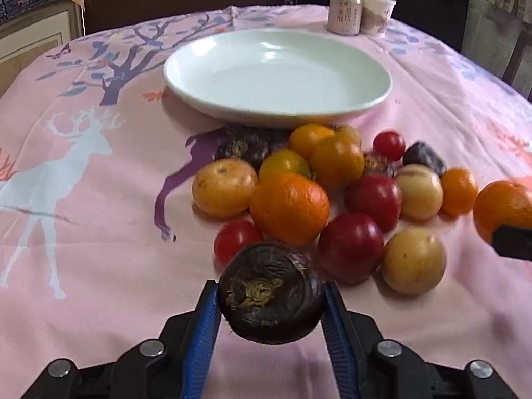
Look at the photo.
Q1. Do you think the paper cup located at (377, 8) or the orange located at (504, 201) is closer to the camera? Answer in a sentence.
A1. Looking at the paper cup located at (377, 8) and the orange located at (504, 201), the camera sits closer to the orange.

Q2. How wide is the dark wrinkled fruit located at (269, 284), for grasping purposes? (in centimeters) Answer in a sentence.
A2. Edge to edge, the dark wrinkled fruit located at (269, 284) spans 3.7 centimetres.

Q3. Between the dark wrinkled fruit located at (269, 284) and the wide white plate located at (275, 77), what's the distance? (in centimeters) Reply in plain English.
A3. Straight-line distance, the dark wrinkled fruit located at (269, 284) to the wide white plate located at (275, 77): 30.6 centimetres.

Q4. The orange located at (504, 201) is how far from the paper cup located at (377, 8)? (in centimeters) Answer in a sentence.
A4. The actual distance between the paper cup located at (377, 8) and the orange located at (504, 201) is close to 52.3 centimetres.

